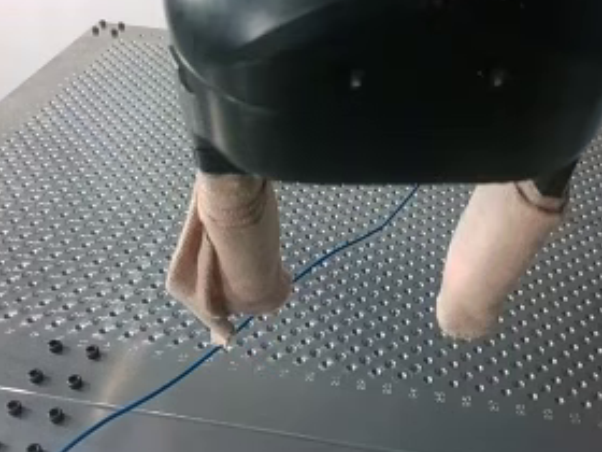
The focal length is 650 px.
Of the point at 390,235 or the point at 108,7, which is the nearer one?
the point at 390,235

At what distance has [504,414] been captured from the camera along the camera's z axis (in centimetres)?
48.2

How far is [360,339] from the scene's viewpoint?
1.769 ft

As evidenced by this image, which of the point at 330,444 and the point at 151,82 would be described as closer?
the point at 330,444

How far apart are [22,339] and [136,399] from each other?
0.115 metres

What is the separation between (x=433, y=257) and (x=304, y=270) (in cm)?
12.8

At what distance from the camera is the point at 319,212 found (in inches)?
26.65

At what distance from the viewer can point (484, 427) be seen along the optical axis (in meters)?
0.472

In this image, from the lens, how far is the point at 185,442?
1.489ft

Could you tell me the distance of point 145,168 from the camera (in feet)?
2.420

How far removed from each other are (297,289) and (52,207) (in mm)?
273

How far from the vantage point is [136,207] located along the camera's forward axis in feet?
2.232

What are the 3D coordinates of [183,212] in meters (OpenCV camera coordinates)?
(-0.120, -0.014, 0.677)

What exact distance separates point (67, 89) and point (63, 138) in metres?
0.128

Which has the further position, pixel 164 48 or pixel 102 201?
pixel 164 48

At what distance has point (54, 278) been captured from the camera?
588 mm

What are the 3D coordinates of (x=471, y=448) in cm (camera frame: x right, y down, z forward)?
(12.2, 15.8, 45.7)
